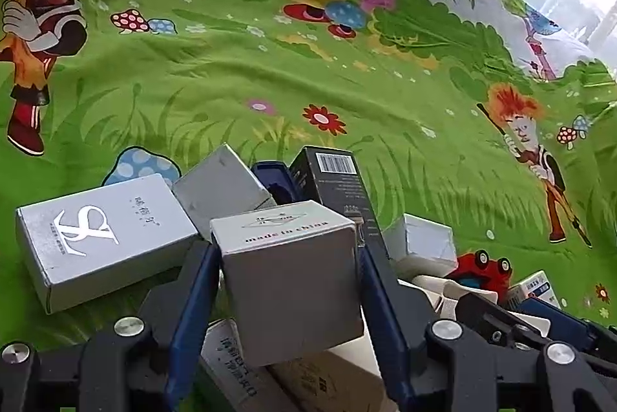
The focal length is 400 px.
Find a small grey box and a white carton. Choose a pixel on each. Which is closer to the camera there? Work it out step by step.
Small grey box: pixel (97, 241), depth ~ 16.1 cm
White carton: pixel (287, 259), depth ~ 10.7 cm
Depths: 10.7 < 16.1
Closer: white carton
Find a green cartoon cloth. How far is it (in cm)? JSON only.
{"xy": [176, 2], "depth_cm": 37.8}
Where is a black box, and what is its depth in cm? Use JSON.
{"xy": [326, 177], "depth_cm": 24.8}
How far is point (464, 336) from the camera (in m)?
0.071
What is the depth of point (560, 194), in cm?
44.7
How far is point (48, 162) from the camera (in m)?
0.211
